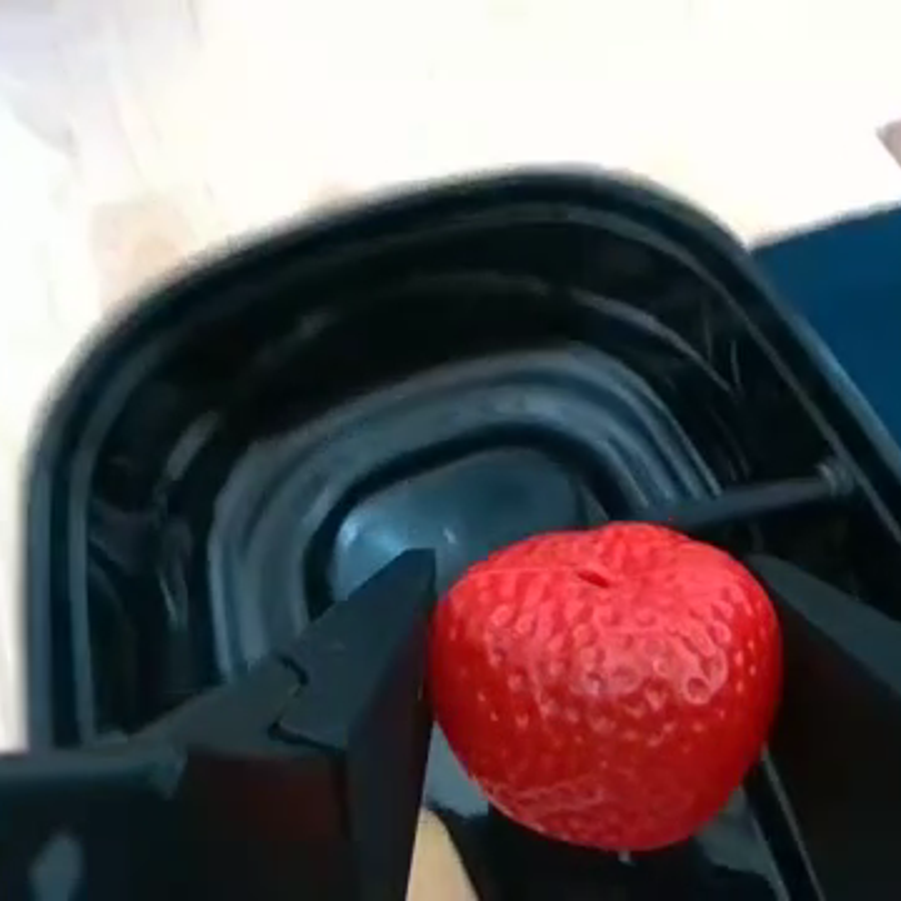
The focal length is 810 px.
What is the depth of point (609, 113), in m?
0.259
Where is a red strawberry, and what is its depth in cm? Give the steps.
Pixel: (604, 649)
Edges: (431, 687), (779, 687)
Apparent size = 779 - 431 = 348 px
Physical size ≈ 3.6 cm
Depth = focal length × physical size / apparent size = 810 × 3.6 / 348 = 8.4 cm
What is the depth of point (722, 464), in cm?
17.8
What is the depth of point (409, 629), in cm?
8.1
